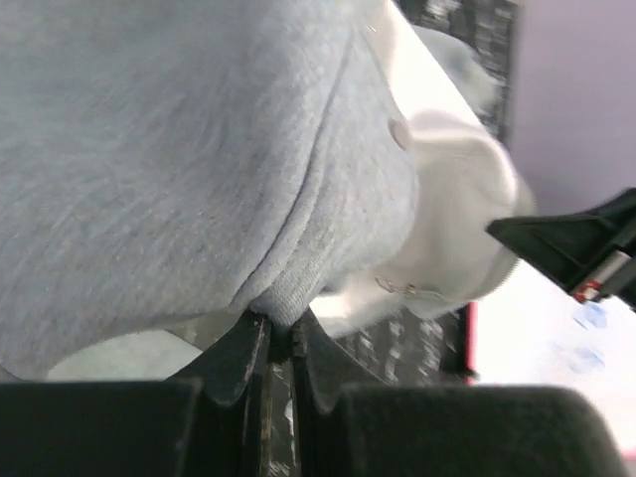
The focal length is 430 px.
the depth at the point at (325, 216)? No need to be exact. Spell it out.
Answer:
Thirteen centimetres.
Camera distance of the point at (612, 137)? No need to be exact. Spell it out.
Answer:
Seventy-one centimetres.
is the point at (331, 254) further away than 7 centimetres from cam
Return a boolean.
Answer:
True
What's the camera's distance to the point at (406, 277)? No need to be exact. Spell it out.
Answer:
Forty-five centimetres.
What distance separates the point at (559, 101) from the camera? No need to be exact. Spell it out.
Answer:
Seventy-five centimetres.
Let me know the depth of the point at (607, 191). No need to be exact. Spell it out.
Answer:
Seventy-three centimetres.
